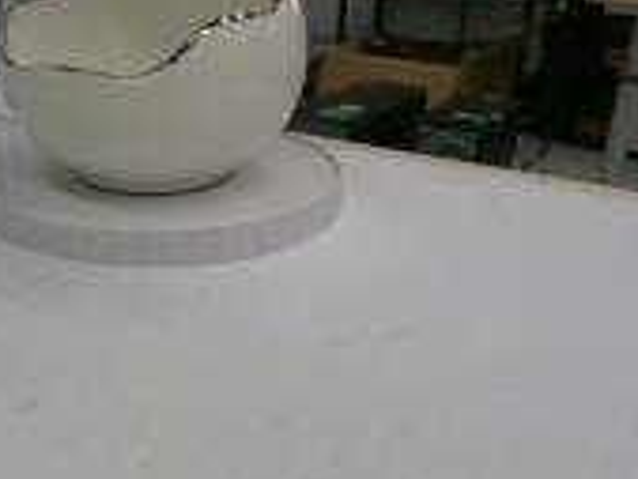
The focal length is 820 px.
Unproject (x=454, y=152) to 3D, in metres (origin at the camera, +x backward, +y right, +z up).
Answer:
(-1.780, 0.275, 0.178)

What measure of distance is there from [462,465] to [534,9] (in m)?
2.916

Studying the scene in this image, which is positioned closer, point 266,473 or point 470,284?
point 266,473

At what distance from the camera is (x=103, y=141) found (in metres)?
0.317

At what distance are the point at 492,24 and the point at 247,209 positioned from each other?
2.943 meters

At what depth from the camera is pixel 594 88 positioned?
9.161 ft

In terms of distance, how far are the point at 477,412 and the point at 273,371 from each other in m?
0.060

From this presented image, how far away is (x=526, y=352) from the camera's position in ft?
0.885

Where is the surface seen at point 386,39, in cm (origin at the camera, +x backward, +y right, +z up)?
(-304.9, 23.1, 71.4)

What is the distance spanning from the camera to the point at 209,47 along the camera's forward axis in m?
0.305

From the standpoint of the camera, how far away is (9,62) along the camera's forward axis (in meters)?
0.322

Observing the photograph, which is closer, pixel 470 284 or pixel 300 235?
pixel 470 284

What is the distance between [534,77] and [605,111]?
0.254m

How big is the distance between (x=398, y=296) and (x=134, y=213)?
111 millimetres

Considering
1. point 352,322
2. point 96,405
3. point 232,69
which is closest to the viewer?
point 96,405

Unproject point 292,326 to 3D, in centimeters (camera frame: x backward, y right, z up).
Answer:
(-27.6, -0.9, -2.9)

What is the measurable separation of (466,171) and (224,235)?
168mm

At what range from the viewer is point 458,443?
0.222 metres

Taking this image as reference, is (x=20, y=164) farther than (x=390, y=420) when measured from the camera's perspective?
Yes

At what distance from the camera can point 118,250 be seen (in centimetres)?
31.1

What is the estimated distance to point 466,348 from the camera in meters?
0.269

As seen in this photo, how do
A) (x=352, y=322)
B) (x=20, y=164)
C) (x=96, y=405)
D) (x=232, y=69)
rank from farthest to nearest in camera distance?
(x=20, y=164) > (x=232, y=69) > (x=352, y=322) > (x=96, y=405)

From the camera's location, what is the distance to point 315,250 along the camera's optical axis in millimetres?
334
